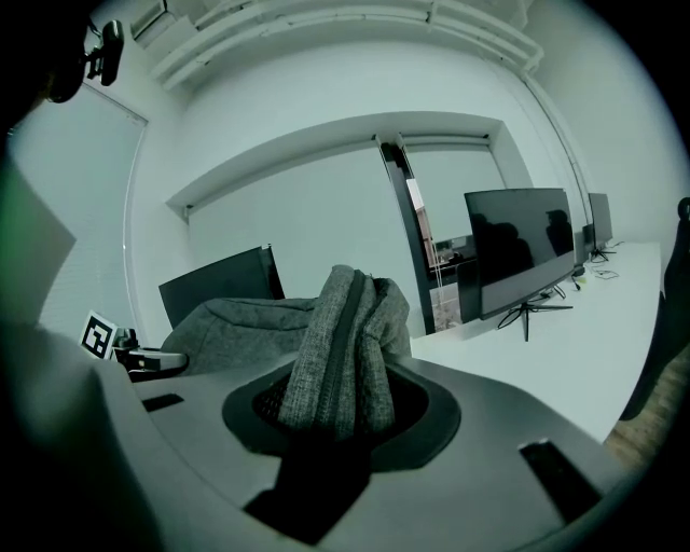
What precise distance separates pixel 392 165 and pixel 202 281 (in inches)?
40.85

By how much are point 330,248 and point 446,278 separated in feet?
2.239

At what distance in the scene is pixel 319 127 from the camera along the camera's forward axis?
2.025ft

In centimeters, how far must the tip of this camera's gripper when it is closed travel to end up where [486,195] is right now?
54.1

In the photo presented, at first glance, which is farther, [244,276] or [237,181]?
[237,181]

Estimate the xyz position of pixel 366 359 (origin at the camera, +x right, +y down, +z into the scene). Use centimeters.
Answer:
(1.1, 4.5, 7.8)

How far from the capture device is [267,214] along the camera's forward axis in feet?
2.577

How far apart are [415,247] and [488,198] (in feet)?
1.478

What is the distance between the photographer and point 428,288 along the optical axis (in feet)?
2.709

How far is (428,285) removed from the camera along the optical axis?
0.830 m

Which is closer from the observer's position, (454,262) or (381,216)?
(381,216)

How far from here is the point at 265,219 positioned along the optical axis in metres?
0.787

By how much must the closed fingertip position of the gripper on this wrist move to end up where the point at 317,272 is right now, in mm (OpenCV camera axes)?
(-127, -58, 679)

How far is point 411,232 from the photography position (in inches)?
30.79

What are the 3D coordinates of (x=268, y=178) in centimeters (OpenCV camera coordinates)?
(-41.8, -52.2, 77.6)

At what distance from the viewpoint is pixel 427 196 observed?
0.784 metres

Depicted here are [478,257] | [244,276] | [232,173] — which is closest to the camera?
[478,257]

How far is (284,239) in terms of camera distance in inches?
30.98

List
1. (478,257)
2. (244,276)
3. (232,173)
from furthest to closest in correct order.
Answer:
(232,173) > (244,276) > (478,257)

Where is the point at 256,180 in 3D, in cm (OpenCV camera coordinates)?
(-50.1, -52.3, 78.0)

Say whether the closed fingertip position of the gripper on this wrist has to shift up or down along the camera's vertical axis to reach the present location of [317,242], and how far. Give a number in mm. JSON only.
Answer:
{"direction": "up", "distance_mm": 205}

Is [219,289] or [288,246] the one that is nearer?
[219,289]

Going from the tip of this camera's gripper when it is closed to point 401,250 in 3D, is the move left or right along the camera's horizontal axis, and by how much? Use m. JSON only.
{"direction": "right", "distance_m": 0.282}

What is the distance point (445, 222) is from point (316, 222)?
691 millimetres

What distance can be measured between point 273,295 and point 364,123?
2.909 ft

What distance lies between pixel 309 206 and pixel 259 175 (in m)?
0.379

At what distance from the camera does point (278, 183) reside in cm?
77.5
